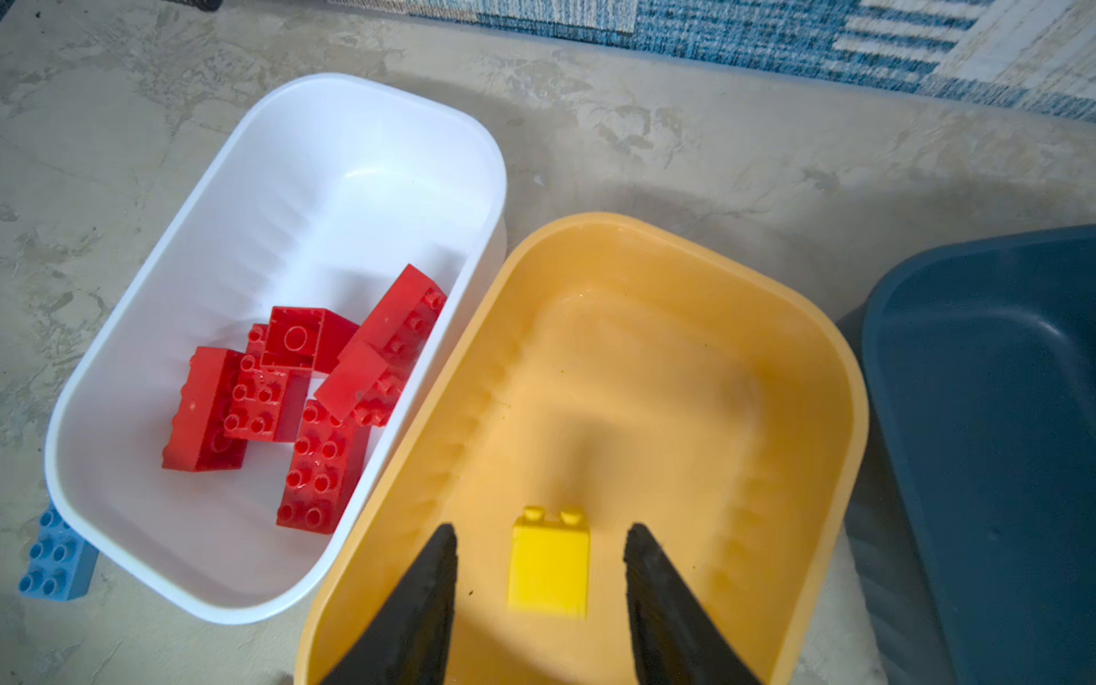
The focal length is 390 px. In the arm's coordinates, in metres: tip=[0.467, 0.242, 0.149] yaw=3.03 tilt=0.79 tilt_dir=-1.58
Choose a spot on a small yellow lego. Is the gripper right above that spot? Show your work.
Small yellow lego: pixel (549, 555)
Spot straight below the gripper: (556, 517)
Offset right in the image ~ -0.003 m
Offset up in the image ~ -0.013 m
Image right, in the arm's axes = (cos(yaw), sin(yaw)) = (cos(3.03), sin(3.03)) = (-0.994, 0.111)
Image up, in the arm's axes = (-sin(yaw), cos(yaw)) = (-0.111, -0.994)
Move = offset right * image right + offset up * image up = -0.003 * (-0.994, 0.111) + (-0.013) * (-0.111, -0.994) = (0.004, 0.013) m
Goal = tip + move = (0.467, 0.242) + (0.004, 0.013) = (0.471, 0.255) m
Length of the move = sqrt(0.004**2 + 0.013**2) = 0.014 m
Lined up (within 0.02 m)? 0.014 < 0.02, so yes
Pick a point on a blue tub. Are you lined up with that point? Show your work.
Blue tub: pixel (972, 334)
Spot straight below the gripper: (556, 517)
Offset right in the image ~ 0.231 m
Offset up in the image ~ 0.087 m
Image right, in the arm's axes = (cos(yaw), sin(yaw)) = (cos(3.03), sin(3.03)) = (-0.994, 0.111)
Image up, in the arm's axes = (-sin(yaw), cos(yaw)) = (-0.111, -0.994)
Move = offset right * image right + offset up * image up = 0.231 * (-0.994, 0.111) + 0.087 * (-0.111, -0.994) = (-0.239, -0.061) m
Goal = tip + move = (0.467, 0.242) + (-0.239, -0.061) = (0.228, 0.181) m
Length of the move = sqrt((-0.239)**2 + (-0.061)**2) = 0.247 m
Lined up (within 0.02 m)? 0.247 >= 0.02, so no
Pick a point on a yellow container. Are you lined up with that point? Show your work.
Yellow container: pixel (648, 389)
Spot straight below the gripper: (556, 517)
Offset right in the image ~ 0.052 m
Offset up in the image ~ 0.062 m
Image right, in the arm's axes = (cos(yaw), sin(yaw)) = (cos(3.03), sin(3.03)) = (-0.994, 0.111)
Image up, in the arm's axes = (-sin(yaw), cos(yaw)) = (-0.111, -0.994)
Move = offset right * image right + offset up * image up = 0.052 * (-0.994, 0.111) + 0.062 * (-0.111, -0.994) = (-0.059, -0.056) m
Goal = tip + move = (0.467, 0.242) + (-0.059, -0.056) = (0.408, 0.186) m
Length of the move = sqrt((-0.059)**2 + (-0.056)**2) = 0.081 m
Lined up (within 0.02 m)? 0.081 >= 0.02, so no
